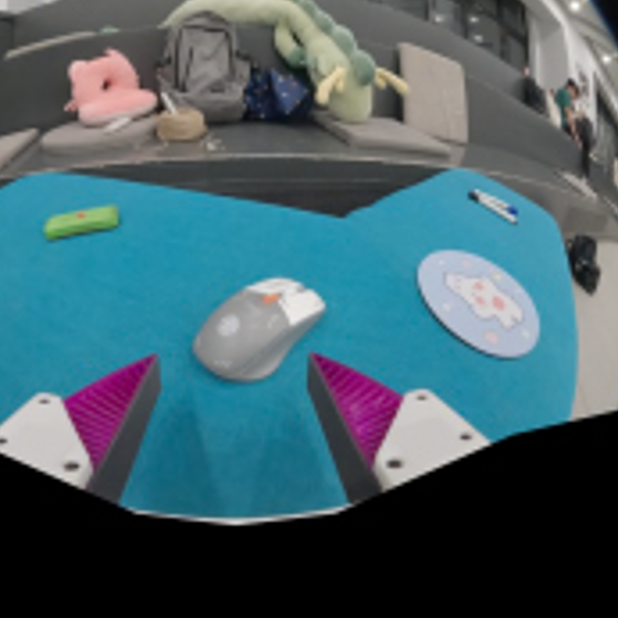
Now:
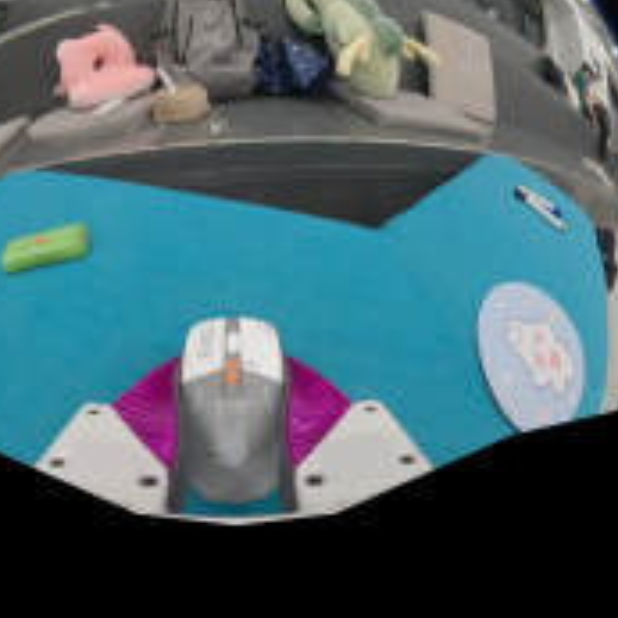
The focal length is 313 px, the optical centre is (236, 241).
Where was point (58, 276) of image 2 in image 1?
[96, 241]
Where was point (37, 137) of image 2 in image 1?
[51, 146]
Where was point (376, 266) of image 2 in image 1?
[338, 237]
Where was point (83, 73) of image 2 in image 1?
[93, 92]
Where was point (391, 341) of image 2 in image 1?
[348, 278]
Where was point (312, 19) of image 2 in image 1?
[297, 53]
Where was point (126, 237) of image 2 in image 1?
[148, 217]
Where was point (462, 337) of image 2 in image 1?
[406, 280]
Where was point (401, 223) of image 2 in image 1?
[361, 213]
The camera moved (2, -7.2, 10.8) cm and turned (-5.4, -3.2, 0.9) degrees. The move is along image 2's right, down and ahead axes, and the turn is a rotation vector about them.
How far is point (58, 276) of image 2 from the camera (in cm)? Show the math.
Same point in image 1: (96, 241)
Lens distortion: too large to triangulate
Depth ≈ 28.8 cm
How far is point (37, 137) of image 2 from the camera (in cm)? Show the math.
Same point in image 1: (51, 146)
Lens distortion: too large to triangulate
Depth ≈ 69.1 cm
